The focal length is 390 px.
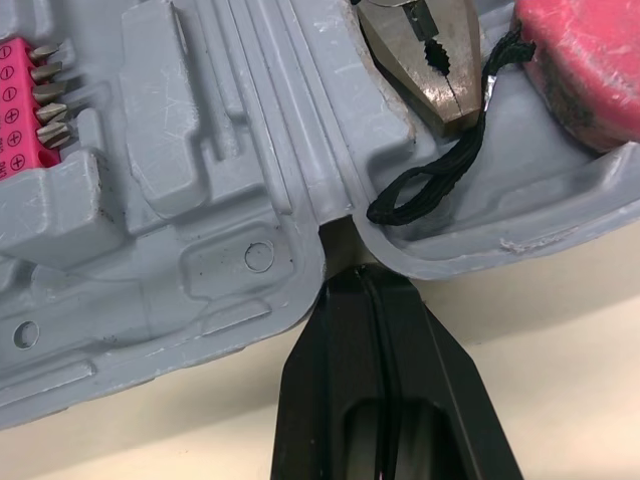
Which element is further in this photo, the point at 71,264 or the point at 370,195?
the point at 71,264

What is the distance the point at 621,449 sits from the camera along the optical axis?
0.09 metres

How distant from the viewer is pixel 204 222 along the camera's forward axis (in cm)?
10.3

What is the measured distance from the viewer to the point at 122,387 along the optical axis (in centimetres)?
8.6

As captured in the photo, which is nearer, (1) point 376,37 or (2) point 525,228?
(2) point 525,228

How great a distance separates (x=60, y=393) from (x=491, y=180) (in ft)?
0.37

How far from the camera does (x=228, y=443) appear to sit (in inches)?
3.89

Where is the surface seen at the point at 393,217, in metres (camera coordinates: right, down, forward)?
(0.016, -0.005, 0.083)

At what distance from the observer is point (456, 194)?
9.6 centimetres

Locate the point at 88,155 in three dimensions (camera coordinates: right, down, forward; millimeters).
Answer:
(-62, -23, 105)

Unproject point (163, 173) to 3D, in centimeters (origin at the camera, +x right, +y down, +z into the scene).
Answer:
(-3.8, -1.6, 9.6)

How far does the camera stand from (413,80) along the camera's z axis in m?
0.09

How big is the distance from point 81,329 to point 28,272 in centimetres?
2.5

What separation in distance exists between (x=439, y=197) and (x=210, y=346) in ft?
0.20

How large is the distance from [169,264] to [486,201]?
82mm

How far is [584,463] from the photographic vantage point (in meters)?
0.09

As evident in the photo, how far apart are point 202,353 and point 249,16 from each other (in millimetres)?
85

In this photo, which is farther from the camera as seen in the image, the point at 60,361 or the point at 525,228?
the point at 60,361

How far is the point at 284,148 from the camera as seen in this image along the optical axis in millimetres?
90

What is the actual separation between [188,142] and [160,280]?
37 mm

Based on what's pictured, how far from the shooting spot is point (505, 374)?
94 mm
